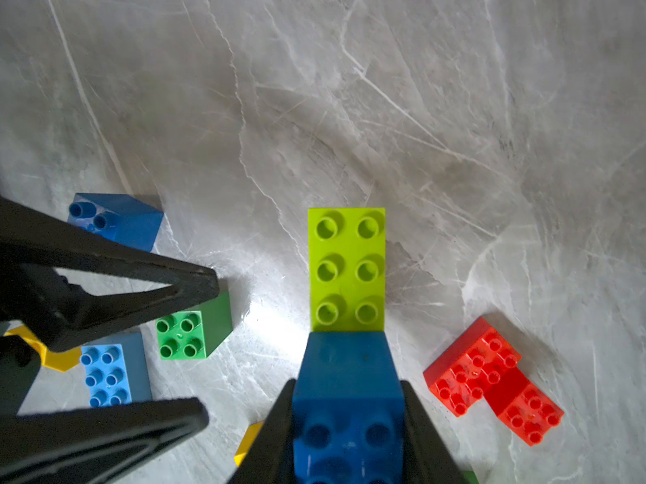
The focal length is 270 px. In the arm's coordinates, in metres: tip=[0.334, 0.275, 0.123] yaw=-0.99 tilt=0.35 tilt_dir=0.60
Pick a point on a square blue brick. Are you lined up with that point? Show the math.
Square blue brick: at (345, 377)
Where the gripper would land: (349, 396)
Offset right in the image ≈ -0.001 m
Offset up in the image ≈ 0.011 m
Image right, in the arm's axes = (cos(yaw), sin(yaw)) = (cos(-0.99), sin(-0.99)) = (0.549, -0.836)
Image up, in the arm's axes = (-sin(yaw), cos(yaw)) = (0.836, 0.549)
Move = offset right × image right + offset up × image up = -0.001 × (0.549, -0.836) + 0.011 × (0.836, 0.549) = (0.009, 0.007) m
New position = tip + move = (0.334, 0.275) + (0.009, 0.007) = (0.343, 0.282) m
Distance to move = √(0.009² + 0.007²) = 0.011 m
Lined up (within 0.02 m)? 0.011 < 0.02, so yes
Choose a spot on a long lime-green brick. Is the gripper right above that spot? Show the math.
Long lime-green brick: at (345, 269)
Where the gripper would land: (349, 396)
Offset right in the image ≈ -0.002 m
Offset up in the image ≈ 0.037 m
Image right, in the arm's axes = (cos(yaw), sin(yaw)) = (cos(-0.99), sin(-0.99)) = (0.549, -0.836)
Image up, in the arm's axes = (-sin(yaw), cos(yaw)) = (0.836, 0.549)
Move = offset right × image right + offset up × image up = -0.002 × (0.549, -0.836) + 0.037 × (0.836, 0.549) = (0.030, 0.022) m
New position = tip + move = (0.334, 0.275) + (0.030, 0.022) = (0.364, 0.297) m
Distance to move = √(0.030² + 0.022²) = 0.037 m
Lined up (within 0.02 m)? 0.037 ≥ 0.02, so no
